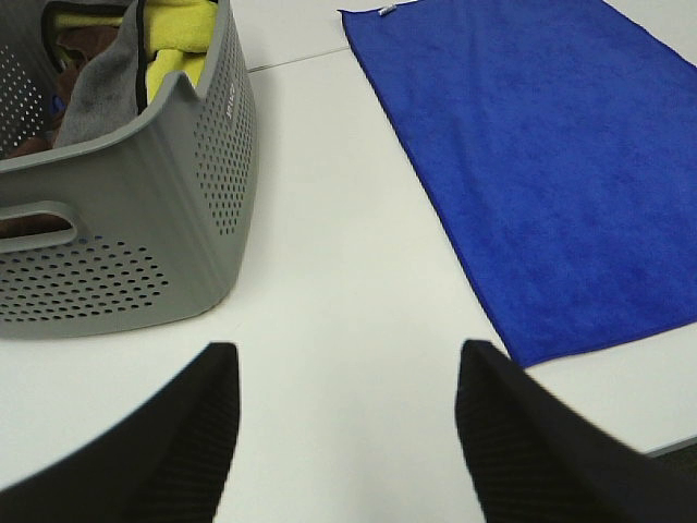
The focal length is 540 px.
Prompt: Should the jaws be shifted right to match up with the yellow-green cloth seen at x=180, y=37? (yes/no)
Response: no

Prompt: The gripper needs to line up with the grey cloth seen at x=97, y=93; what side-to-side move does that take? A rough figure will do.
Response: left: 21 cm

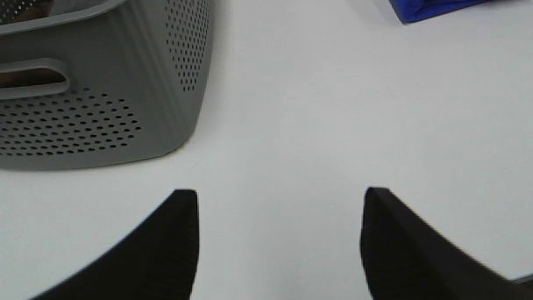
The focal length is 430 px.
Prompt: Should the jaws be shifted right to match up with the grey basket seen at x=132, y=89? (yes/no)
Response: no

